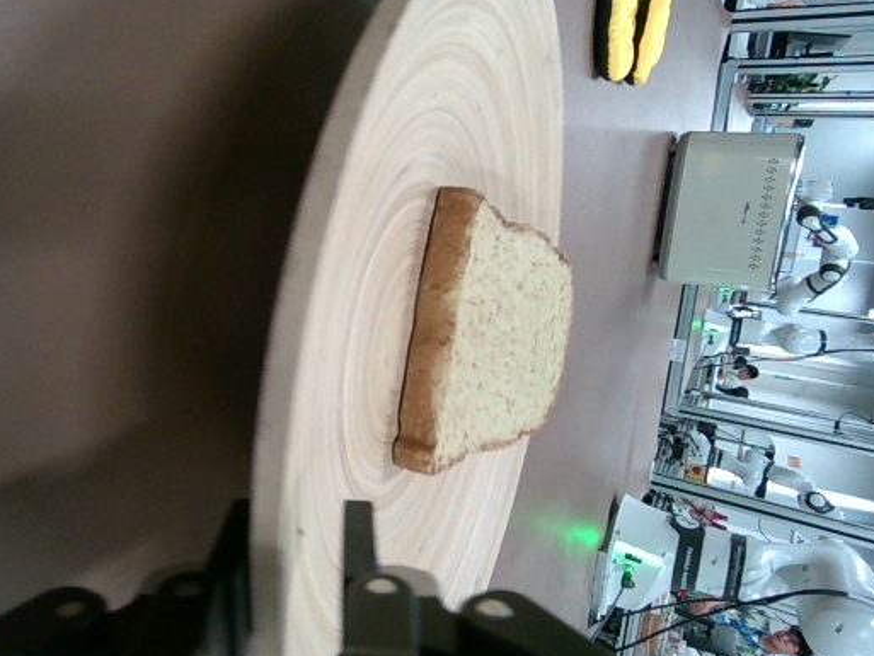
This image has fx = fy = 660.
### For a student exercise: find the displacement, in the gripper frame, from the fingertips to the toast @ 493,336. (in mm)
75 millimeters to the right, 42 millimeters up and 130 millimeters forward from the fingertips.

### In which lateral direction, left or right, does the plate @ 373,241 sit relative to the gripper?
Should be right.

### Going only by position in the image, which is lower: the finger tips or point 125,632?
Point 125,632 is lower in the image.

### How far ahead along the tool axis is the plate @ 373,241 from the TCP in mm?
57 millimeters more.

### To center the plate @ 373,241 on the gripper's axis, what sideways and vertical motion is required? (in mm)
Aligning the claw with the plate @ 373,241 in the gripper's own frame takes 20 millimeters to the right and 82 millimeters up.

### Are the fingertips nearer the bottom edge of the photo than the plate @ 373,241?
Yes.

